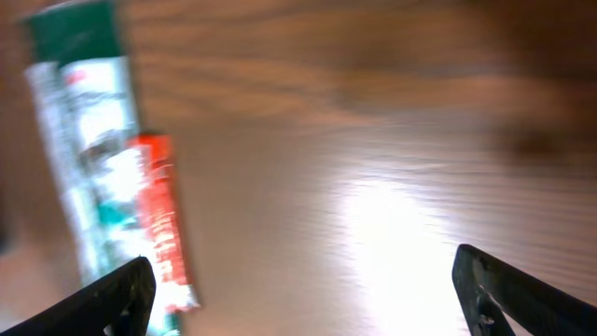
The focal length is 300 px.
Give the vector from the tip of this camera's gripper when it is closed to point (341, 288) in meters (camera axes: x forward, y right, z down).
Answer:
(0.082, 0.027, 0.037)

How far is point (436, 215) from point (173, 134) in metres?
0.174

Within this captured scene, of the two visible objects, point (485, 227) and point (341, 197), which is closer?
point (485, 227)

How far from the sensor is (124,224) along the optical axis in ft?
0.830

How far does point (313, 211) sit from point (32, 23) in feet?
0.982

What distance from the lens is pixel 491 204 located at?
124mm

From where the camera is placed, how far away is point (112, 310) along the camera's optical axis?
71 mm

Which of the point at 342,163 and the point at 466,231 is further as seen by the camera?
the point at 342,163

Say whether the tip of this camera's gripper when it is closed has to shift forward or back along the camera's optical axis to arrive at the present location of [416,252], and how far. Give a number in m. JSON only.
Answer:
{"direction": "forward", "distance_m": 0.052}

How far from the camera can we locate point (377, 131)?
0.139 m

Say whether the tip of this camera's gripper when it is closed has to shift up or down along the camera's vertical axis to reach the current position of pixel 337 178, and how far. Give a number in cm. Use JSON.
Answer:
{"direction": "up", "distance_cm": 2.9}

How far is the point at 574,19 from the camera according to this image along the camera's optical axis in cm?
9.6

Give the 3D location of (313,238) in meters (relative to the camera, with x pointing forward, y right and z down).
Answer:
(0.176, 0.011, 0.042)

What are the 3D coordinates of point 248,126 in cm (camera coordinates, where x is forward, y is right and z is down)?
(17.7, -2.7, -2.3)

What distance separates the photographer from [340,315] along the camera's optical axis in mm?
182

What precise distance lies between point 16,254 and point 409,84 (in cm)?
68.7

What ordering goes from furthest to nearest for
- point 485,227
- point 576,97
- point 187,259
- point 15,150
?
point 15,150, point 187,259, point 485,227, point 576,97

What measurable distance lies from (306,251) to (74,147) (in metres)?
0.226

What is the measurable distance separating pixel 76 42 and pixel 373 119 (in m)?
0.234

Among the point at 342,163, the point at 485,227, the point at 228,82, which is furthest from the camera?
the point at 228,82

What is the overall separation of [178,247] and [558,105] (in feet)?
0.800

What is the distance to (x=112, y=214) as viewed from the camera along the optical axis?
0.258 m

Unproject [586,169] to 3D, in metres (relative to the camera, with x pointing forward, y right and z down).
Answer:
(0.106, 0.102, 0.001)

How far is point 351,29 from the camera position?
132mm

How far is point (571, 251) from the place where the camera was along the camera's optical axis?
0.376 ft

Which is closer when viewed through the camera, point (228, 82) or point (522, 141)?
point (522, 141)

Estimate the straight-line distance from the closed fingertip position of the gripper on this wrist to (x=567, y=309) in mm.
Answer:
65
